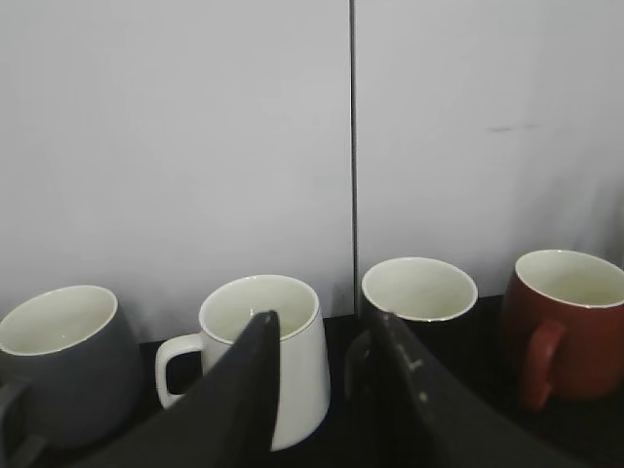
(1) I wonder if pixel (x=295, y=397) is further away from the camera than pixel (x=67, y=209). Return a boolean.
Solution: false
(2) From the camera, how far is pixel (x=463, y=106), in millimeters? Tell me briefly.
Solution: I'd say 390mm.
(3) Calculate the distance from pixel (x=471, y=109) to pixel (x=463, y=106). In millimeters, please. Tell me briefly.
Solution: Around 8mm.
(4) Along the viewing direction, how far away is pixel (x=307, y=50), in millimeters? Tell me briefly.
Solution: Roughly 350mm from the viewpoint.
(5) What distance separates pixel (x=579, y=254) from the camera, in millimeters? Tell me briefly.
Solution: The camera is 366mm from pixel (x=579, y=254).
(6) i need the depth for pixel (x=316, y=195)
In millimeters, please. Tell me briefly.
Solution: About 400mm.
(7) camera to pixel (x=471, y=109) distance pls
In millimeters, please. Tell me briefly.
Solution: Close to 392mm.
